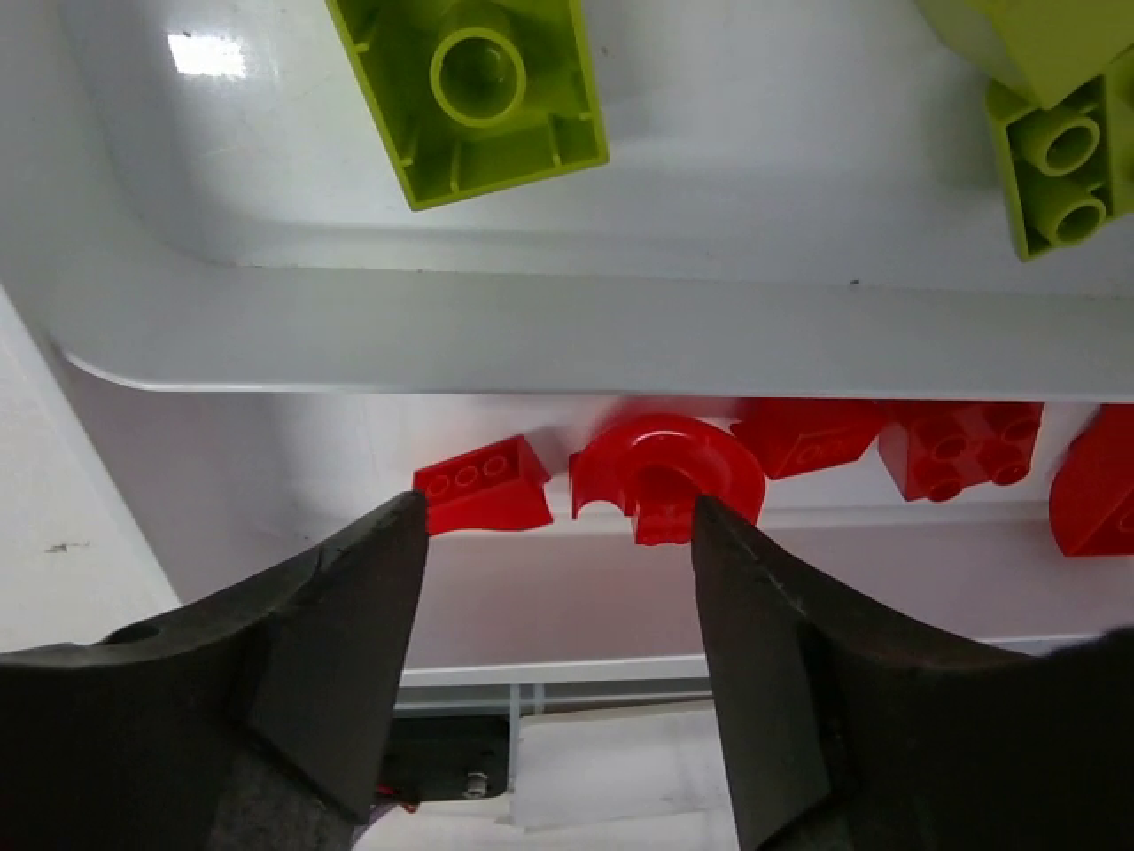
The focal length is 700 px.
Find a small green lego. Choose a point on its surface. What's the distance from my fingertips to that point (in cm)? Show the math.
Where the fingertips would meet: at (556, 509), depth ≈ 14.9 cm
Small green lego: at (479, 87), depth ≈ 9.9 cm
Ahead = object depth - fingertip depth = 9.9 - 14.9 = -5.0 cm
Right of the fingertips ≈ -0.9 cm
Down from the fingertips ≈ -6.6 cm
Straight-line distance = √(ahead² + right² + down²) = √((-5.0)² + (-0.9)² + (-6.6)²) = 8.3 cm
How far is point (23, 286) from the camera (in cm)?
9.7
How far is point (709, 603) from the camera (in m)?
0.125
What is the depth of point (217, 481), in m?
0.161
